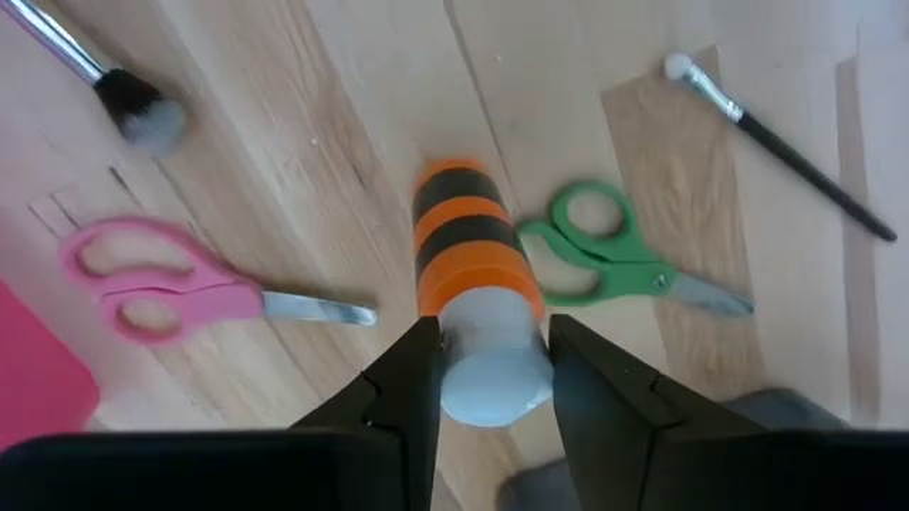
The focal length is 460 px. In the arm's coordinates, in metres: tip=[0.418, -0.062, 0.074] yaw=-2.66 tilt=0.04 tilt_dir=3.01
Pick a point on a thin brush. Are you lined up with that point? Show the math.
Thin brush: at (781, 142)
Going straight down, the gripper lands at: (500, 340)
Gap right in the picture ≈ 0.125 m
Gap up in the picture ≈ 0.034 m
Picture right, in the arm's axes = (cos(yaw), sin(yaw)) = (cos(-2.66), sin(-2.66)) = (-0.886, -0.463)
Picture up, in the arm's axes = (-sin(yaw), cos(yaw)) = (0.463, -0.886)
Move = gap right × picture right + gap up × picture up = 0.125 × (-0.886, -0.463) + 0.034 × (0.463, -0.886) = (-0.095, -0.088) m
Goal = tip + move = (0.418, -0.062) + (-0.095, -0.088) = (0.323, -0.150) m
Distance to move = √((-0.095)² + (-0.088)²) = 0.129 m
Lined up (within 0.02 m)? 0.129 ≥ 0.02, so no
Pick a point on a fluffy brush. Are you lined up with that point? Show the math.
Fluffy brush: at (135, 115)
Going straight down, the gripper lands at: (500, 340)
Gap right in the picture ≈ -0.114 m
Gap up in the picture ≈ 0.048 m
Picture right, in the arm's axes = (cos(yaw), sin(yaw)) = (cos(-2.66), sin(-2.66)) = (-0.886, -0.463)
Picture up, in the arm's axes = (-sin(yaw), cos(yaw)) = (0.463, -0.886)
Move = gap right × picture right + gap up × picture up = -0.114 × (-0.886, -0.463) + 0.048 × (0.463, -0.886) = (0.123, 0.010) m
Goal = tip + move = (0.418, -0.062) + (0.123, 0.010) = (0.541, -0.052) m
Distance to move = √(0.123² + 0.010²) = 0.123 m
Lined up (within 0.02 m)? 0.123 ≥ 0.02, so no
